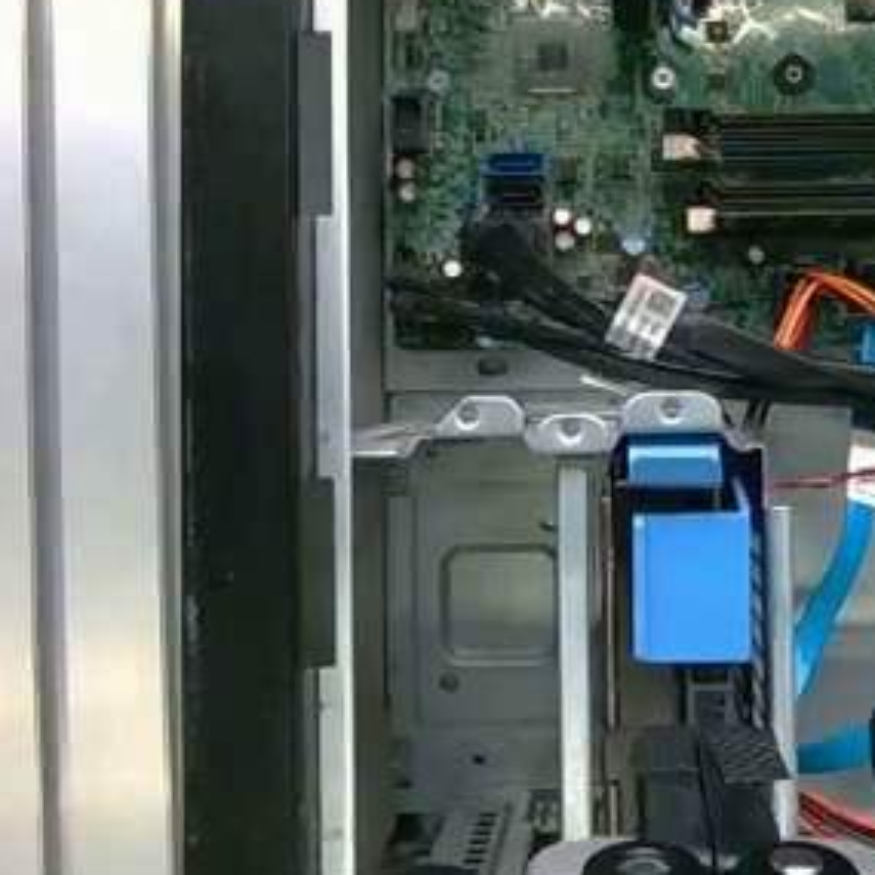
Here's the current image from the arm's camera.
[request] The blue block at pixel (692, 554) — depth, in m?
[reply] 0.216
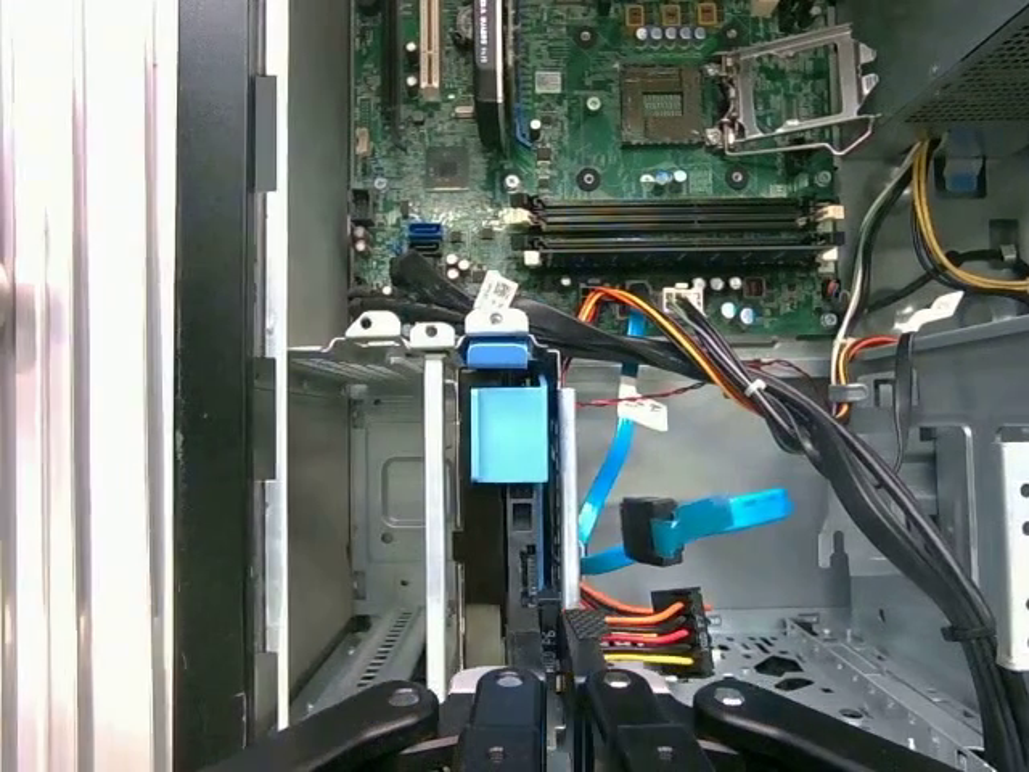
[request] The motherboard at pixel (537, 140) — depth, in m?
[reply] 0.322
